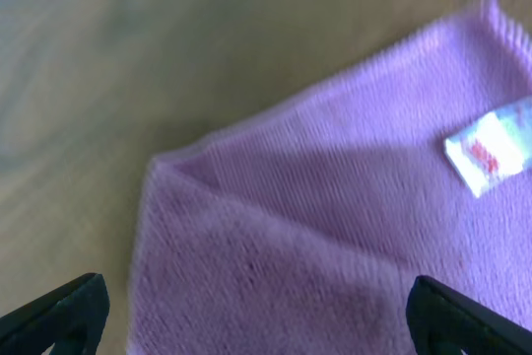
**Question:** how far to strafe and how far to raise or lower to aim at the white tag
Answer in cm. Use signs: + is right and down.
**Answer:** (+10.1, -3.1)

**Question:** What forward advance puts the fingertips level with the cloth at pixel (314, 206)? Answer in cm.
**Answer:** 4.6

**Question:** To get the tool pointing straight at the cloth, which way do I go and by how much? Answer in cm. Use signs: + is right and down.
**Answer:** (+2.6, -0.2)

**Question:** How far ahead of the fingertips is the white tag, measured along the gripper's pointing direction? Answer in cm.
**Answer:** 4.6

